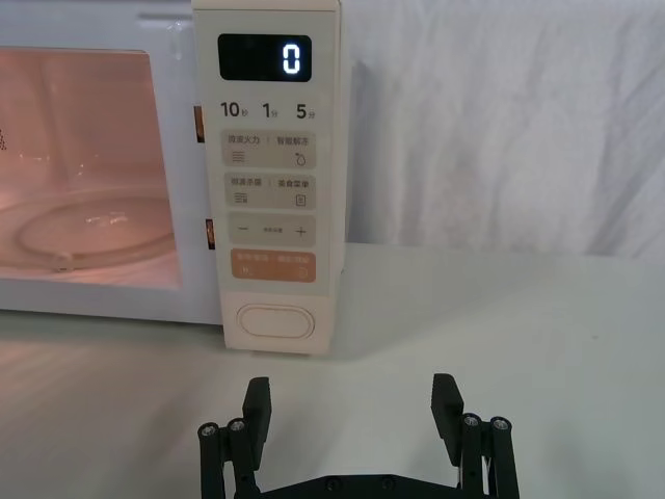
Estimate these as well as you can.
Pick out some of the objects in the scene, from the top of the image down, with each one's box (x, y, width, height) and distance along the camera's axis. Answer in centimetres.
- white microwave oven: [0, 0, 349, 353], 25.9 cm
- white curtain: [343, 0, 322, 262], 55.1 cm

